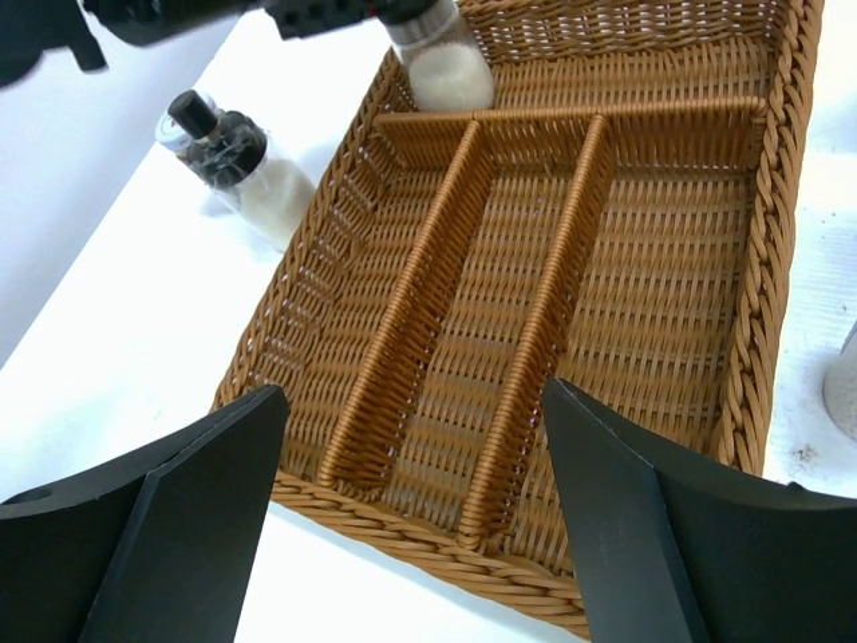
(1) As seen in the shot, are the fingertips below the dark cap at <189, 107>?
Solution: Yes.
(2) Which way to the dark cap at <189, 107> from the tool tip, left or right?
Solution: Left.
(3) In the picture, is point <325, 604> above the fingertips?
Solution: No.
